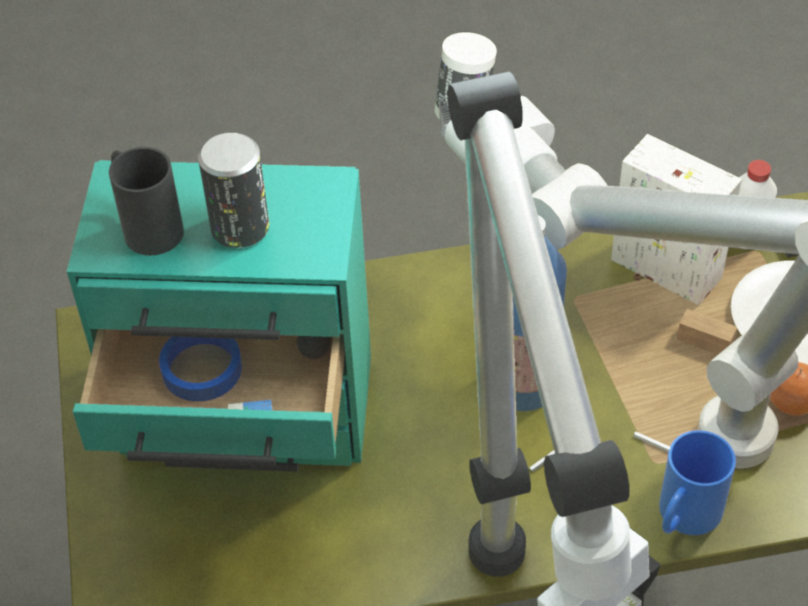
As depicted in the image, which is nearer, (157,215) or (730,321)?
(157,215)

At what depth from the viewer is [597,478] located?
1283mm

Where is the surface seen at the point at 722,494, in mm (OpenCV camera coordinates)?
(376, 226, 1860)

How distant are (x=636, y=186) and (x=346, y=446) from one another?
0.51 meters

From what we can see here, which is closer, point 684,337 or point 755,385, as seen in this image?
point 755,385

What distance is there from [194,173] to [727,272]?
2.566ft

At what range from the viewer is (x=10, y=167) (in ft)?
10.53

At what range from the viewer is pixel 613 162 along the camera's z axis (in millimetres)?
3175

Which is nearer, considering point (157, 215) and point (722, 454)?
point (157, 215)

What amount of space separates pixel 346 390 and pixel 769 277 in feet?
2.10

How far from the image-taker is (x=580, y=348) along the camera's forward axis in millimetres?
2100

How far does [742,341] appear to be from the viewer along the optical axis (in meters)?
1.85

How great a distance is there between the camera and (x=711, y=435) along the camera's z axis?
1.88 metres

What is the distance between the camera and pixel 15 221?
3114 mm

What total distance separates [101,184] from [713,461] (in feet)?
2.63

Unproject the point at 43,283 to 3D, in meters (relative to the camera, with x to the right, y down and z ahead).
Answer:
(-0.690, -0.038, 3.010)

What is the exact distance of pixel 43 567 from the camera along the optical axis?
2613 millimetres
